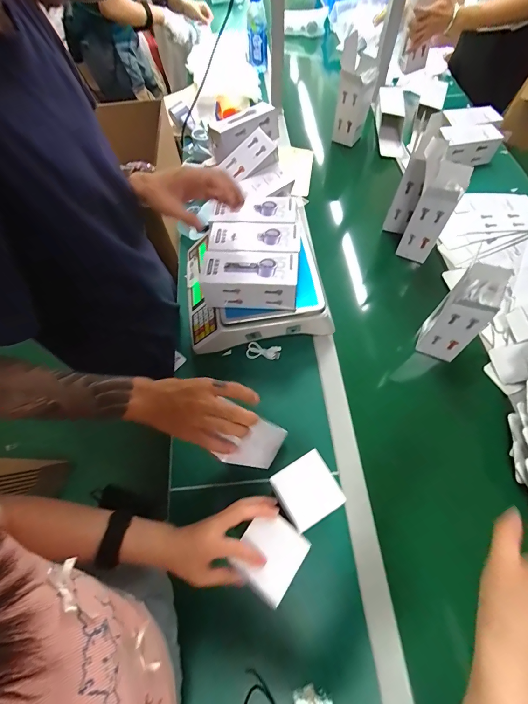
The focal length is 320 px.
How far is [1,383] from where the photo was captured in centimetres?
33.1

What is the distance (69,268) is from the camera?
0.394 metres

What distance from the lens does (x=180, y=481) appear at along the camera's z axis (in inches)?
21.76

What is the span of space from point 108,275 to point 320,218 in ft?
3.695

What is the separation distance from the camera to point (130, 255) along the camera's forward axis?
0.433 m

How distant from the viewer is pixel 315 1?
1831 millimetres

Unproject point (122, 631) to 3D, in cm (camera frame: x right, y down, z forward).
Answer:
(-10.8, 21.3, 24.3)

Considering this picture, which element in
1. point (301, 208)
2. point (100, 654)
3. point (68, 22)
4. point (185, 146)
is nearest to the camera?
point (100, 654)

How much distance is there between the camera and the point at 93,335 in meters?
0.525

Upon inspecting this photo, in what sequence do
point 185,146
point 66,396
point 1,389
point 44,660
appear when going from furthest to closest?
1. point 185,146
2. point 66,396
3. point 1,389
4. point 44,660

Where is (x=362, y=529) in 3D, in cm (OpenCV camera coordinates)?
(16.1, 29.0, 52.1)

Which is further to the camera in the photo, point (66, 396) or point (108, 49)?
point (108, 49)

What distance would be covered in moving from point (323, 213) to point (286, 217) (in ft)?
2.823

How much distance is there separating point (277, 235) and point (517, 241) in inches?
24.65

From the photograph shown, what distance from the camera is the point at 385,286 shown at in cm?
92.5

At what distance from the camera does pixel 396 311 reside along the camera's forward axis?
92.9cm

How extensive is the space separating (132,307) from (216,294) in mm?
140

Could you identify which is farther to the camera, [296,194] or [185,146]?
[185,146]

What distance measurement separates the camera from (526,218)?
0.797 m

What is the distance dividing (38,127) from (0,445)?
4.724 feet

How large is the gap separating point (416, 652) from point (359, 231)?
4.497 ft

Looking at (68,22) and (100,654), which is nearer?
(100,654)

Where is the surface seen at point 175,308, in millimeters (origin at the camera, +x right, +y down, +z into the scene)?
(-181, -89, 650)
